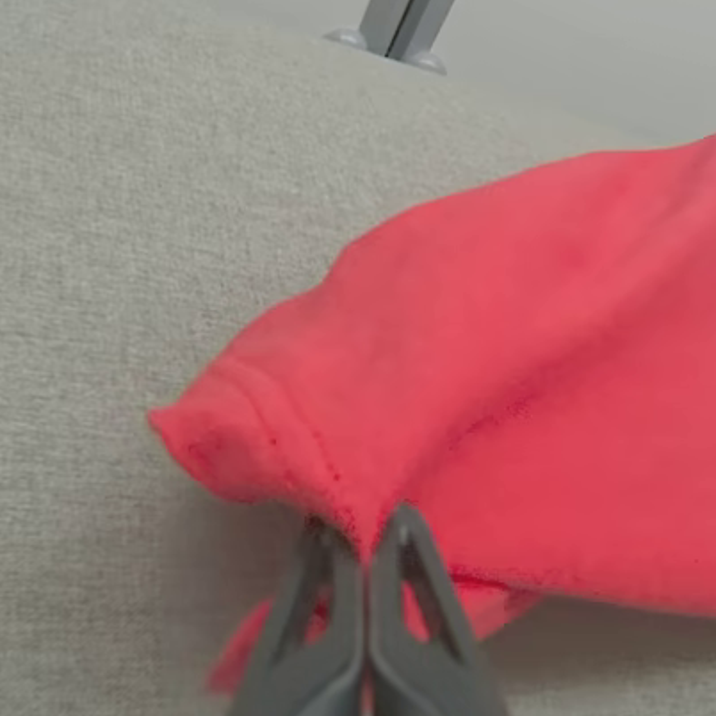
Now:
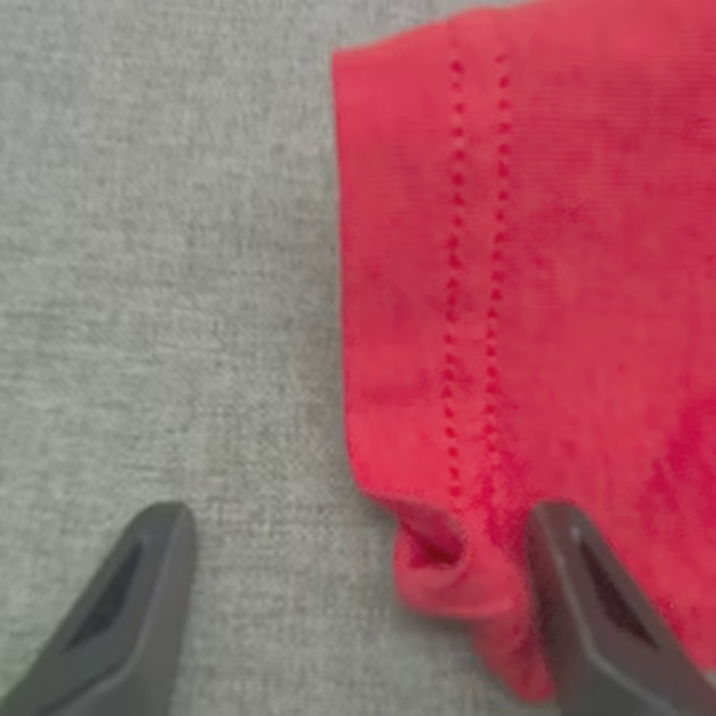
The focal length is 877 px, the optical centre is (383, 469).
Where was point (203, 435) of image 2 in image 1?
out of view
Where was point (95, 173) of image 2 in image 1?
out of view
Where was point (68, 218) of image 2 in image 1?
out of view
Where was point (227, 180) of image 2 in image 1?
out of view
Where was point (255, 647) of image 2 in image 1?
out of view
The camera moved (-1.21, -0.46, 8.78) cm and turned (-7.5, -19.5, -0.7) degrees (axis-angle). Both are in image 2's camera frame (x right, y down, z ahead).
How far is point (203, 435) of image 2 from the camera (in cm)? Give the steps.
Same point in image 1: out of view, so can't triangulate
Estimated depth ≈ 11.0 cm
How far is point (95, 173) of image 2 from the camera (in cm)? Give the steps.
Same point in image 1: out of view, so can't triangulate
Estimated depth ≈ 12.6 cm
